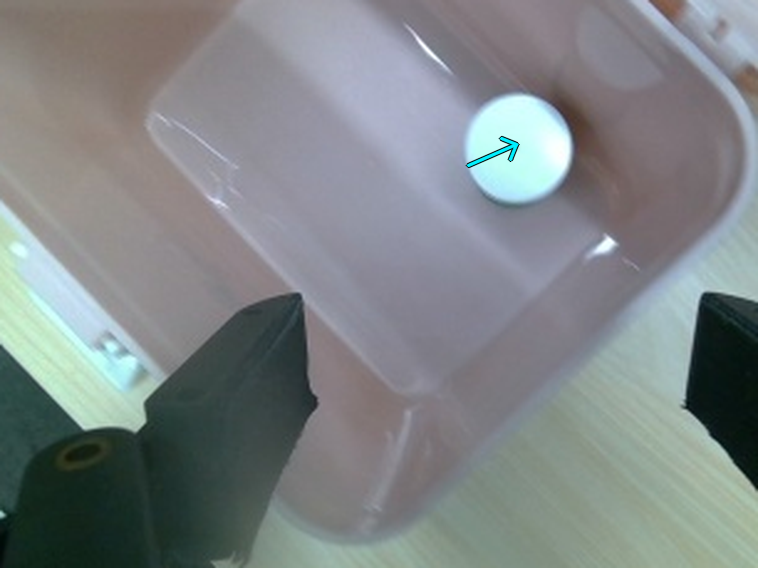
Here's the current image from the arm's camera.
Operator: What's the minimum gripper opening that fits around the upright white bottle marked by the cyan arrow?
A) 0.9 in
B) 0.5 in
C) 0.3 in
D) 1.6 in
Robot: D) 1.6 in
